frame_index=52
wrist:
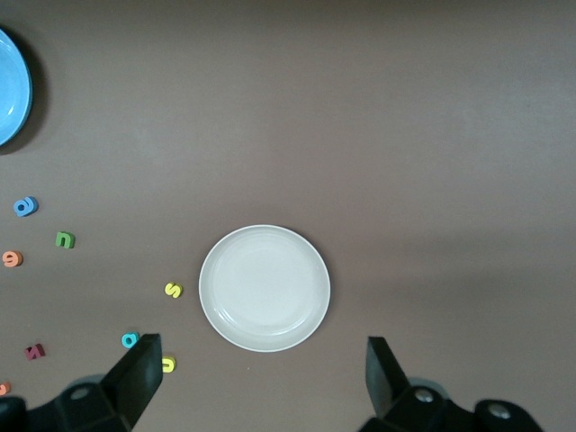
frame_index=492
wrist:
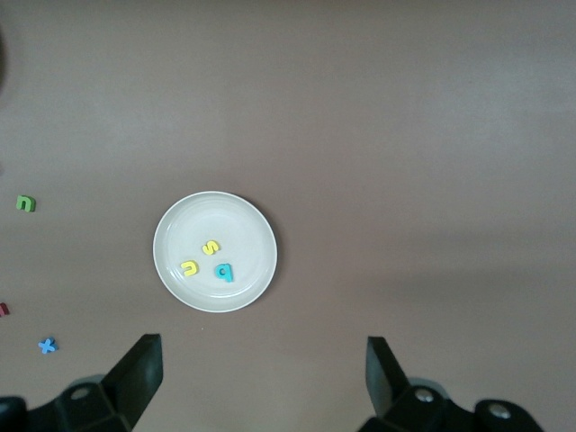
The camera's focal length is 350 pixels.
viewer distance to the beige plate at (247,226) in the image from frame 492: 56.1cm
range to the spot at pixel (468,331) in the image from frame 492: 57.9cm
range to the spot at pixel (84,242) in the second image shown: 58.3cm
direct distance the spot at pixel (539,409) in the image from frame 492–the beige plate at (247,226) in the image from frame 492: 58.8cm
